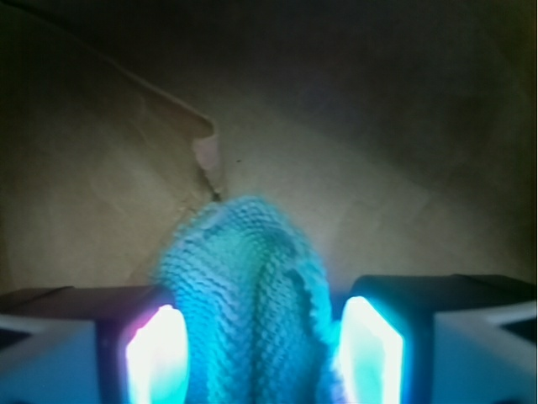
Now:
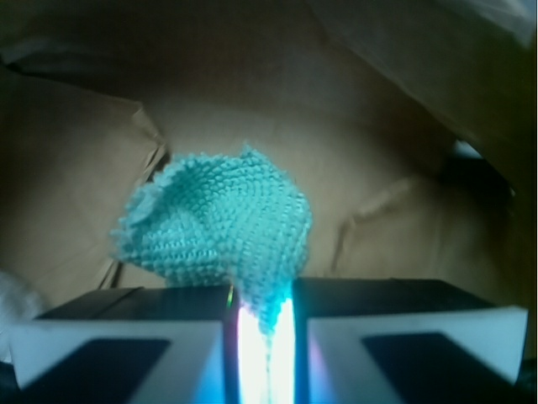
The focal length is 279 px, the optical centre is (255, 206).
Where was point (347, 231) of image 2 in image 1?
out of view
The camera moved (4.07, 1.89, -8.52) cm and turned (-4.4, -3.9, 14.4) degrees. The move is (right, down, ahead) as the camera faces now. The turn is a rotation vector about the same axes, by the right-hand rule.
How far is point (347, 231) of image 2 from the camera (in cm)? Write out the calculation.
Same point in image 1: out of view, so can't triangulate
Depth ≈ 13.7 cm
